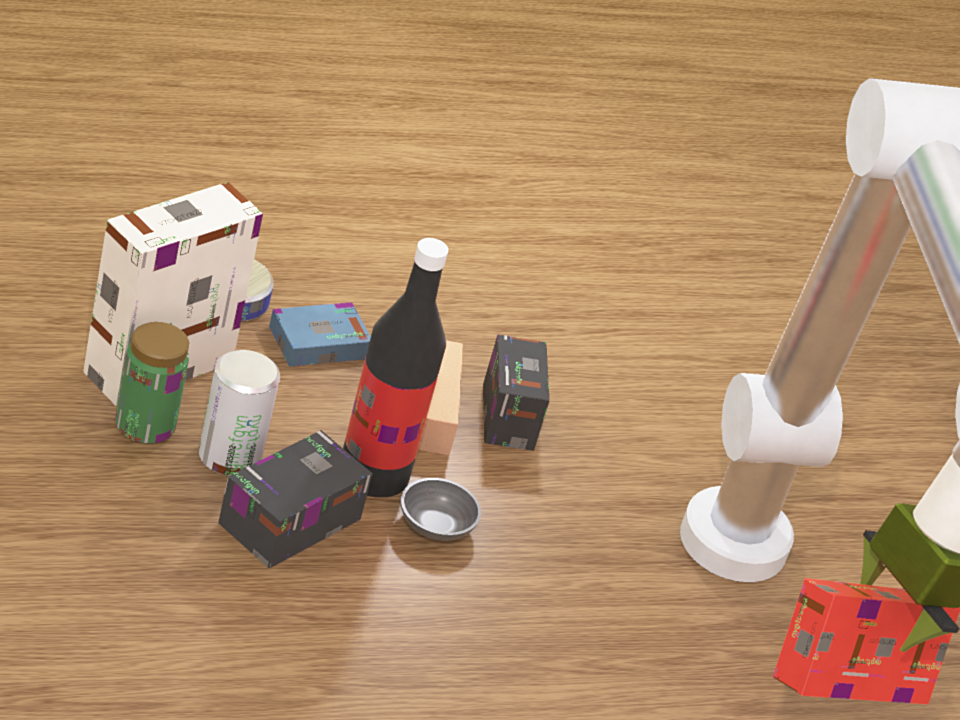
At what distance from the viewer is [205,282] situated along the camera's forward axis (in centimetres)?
260.0

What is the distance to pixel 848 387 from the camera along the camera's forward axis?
2931mm

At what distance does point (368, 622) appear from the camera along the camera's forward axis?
8.095 ft

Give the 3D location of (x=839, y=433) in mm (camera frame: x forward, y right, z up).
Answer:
(2532, 362, -74)

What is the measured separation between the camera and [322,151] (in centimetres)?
306.2

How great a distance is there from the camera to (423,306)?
97.52 inches

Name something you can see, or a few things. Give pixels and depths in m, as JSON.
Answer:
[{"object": "can", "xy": [238, 411], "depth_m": 2.523}, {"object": "box", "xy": [320, 334], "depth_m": 2.750}]

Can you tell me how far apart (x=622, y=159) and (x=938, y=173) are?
98.3 cm

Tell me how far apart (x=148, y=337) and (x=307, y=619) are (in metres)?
0.333

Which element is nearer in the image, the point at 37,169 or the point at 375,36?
the point at 37,169

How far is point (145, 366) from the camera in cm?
252.8

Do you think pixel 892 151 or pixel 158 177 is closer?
pixel 892 151

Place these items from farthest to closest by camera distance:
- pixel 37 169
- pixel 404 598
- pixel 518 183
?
pixel 518 183 > pixel 37 169 > pixel 404 598

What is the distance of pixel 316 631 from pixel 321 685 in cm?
7.0

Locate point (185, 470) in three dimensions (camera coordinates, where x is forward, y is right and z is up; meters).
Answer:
(2.576, -0.302, -0.113)

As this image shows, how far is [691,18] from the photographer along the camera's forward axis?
3503 millimetres

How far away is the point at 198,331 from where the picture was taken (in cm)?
264.4

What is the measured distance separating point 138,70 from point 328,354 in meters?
0.565
